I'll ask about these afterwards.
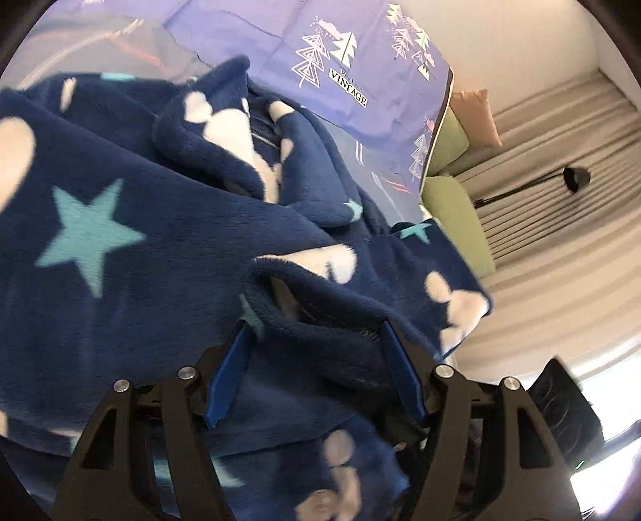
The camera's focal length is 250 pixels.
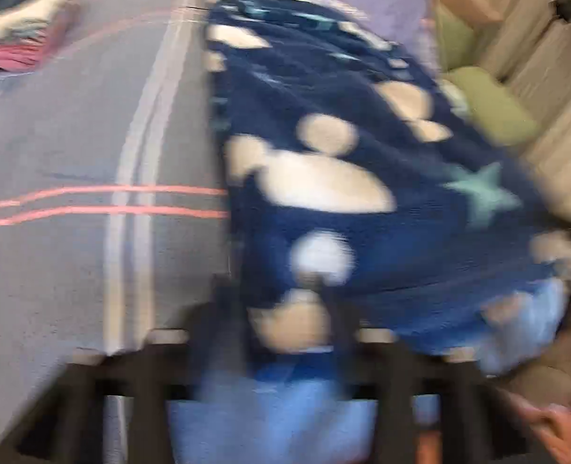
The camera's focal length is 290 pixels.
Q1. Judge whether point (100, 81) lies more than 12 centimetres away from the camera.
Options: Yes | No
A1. Yes

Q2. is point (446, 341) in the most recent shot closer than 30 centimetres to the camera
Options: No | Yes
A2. Yes

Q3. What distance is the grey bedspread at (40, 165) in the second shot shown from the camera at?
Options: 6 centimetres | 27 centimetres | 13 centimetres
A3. 13 centimetres

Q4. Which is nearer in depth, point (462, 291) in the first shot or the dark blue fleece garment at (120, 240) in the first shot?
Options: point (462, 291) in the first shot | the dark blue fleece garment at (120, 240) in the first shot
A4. the dark blue fleece garment at (120, 240) in the first shot

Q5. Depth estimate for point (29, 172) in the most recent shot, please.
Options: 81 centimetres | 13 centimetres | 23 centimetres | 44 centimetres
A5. 13 centimetres

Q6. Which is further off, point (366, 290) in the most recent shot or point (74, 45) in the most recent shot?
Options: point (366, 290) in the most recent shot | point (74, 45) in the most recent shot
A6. point (74, 45) in the most recent shot

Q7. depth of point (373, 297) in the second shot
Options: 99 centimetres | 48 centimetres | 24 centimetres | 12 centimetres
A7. 12 centimetres

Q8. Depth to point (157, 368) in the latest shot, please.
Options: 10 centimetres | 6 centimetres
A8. 6 centimetres

